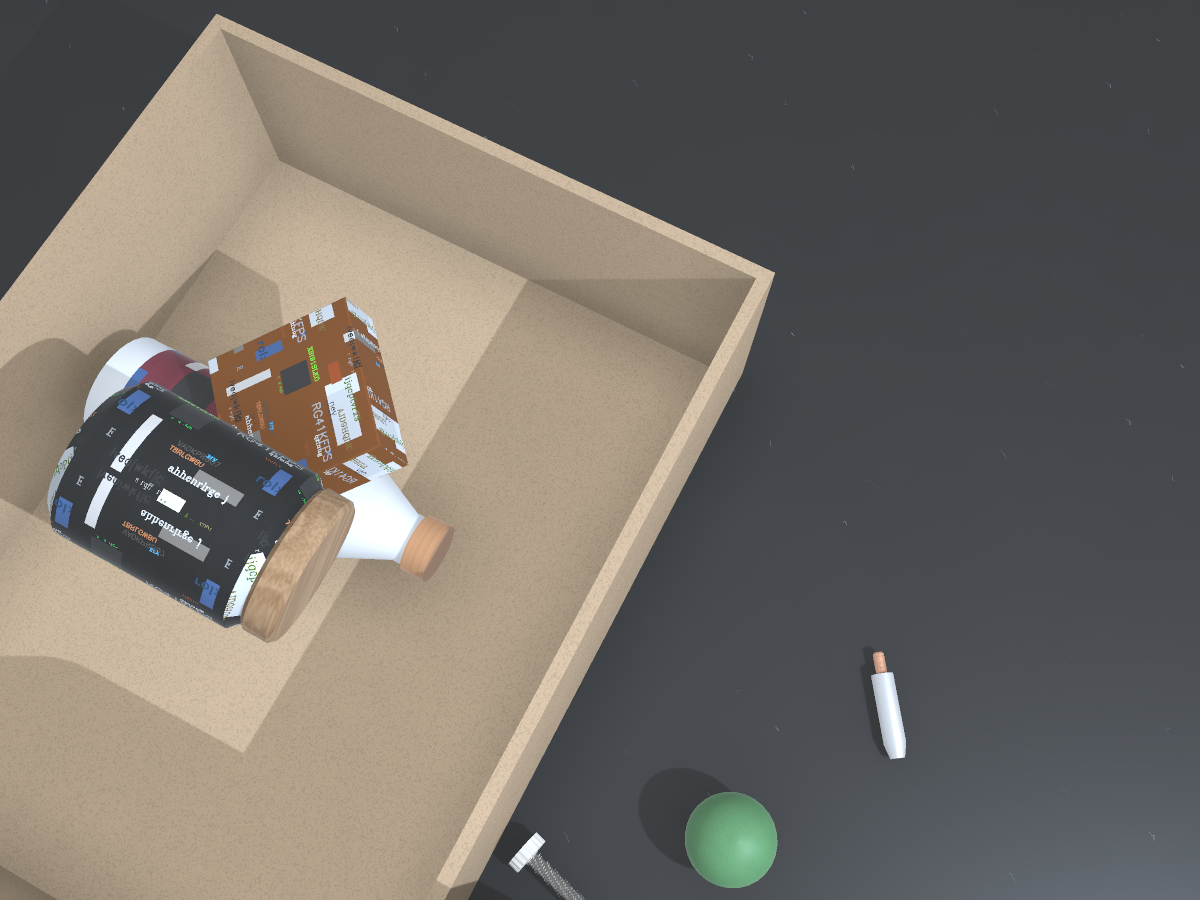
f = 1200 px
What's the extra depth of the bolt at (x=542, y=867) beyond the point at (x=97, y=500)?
9.5 centimeters, approximately.
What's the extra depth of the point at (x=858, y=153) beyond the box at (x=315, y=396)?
15.5 centimeters, approximately.
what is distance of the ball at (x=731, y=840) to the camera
It's 53.7 centimeters away.
